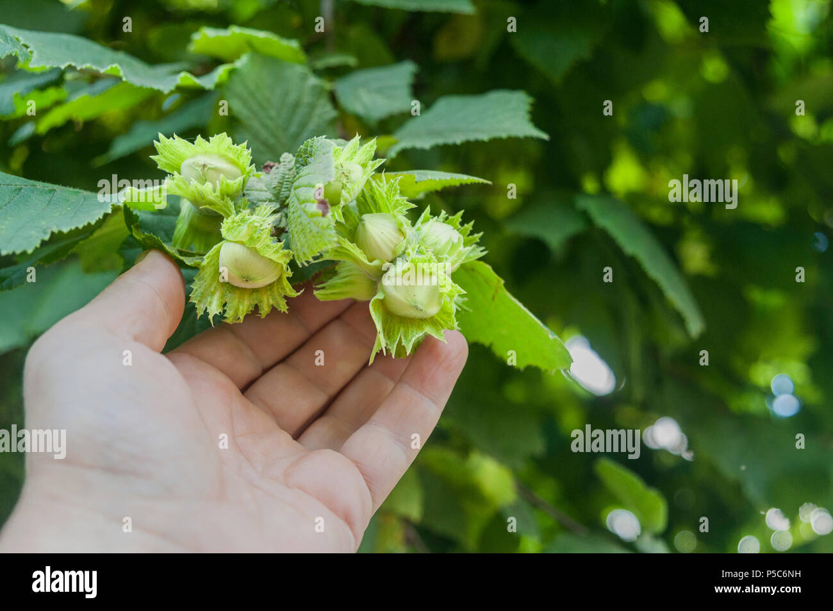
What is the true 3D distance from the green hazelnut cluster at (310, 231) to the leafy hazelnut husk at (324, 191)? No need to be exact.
13 millimeters.
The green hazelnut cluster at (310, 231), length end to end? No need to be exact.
102 millimeters.
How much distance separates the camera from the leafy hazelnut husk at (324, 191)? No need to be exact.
241 millimeters.
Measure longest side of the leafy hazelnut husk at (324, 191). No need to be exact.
38 millimeters.
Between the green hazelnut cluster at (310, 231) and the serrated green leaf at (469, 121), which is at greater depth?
The serrated green leaf.
